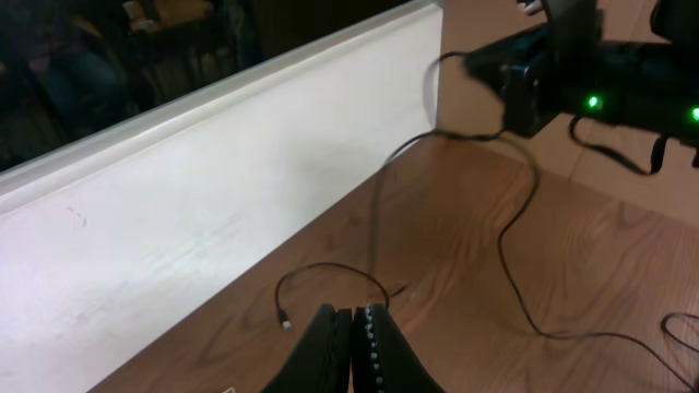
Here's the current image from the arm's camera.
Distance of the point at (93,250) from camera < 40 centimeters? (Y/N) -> N
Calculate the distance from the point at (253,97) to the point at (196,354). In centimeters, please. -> about 47.1 centimeters
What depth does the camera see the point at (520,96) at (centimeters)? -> about 26.8 centimeters
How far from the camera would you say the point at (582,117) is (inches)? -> about 10.3 inches
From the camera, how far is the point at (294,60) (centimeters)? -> about 65.4 centimeters
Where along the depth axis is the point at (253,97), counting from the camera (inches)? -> about 23.7 inches
